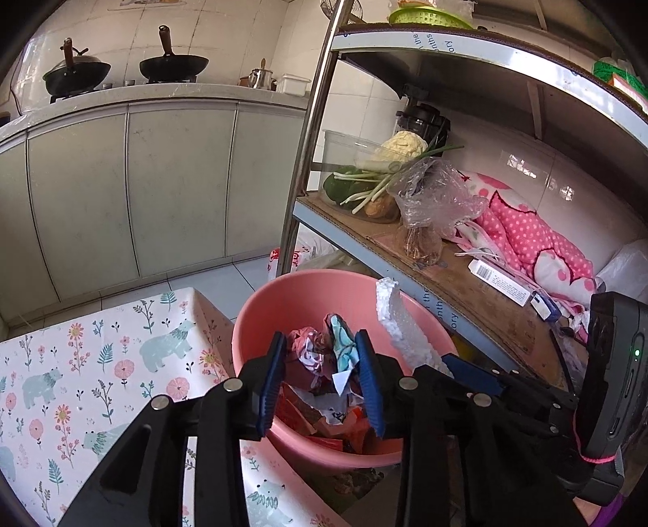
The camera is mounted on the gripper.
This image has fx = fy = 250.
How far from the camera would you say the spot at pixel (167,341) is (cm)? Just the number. 20.6
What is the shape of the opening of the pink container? The opening of the pink container is round.
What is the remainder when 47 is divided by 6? Five
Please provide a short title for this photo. Robot Gripper in a Kitchen
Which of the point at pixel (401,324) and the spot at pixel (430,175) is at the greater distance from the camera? spot at pixel (430,175)
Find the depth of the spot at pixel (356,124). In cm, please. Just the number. 82.2
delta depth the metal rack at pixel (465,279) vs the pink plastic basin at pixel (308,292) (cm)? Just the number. 6.8
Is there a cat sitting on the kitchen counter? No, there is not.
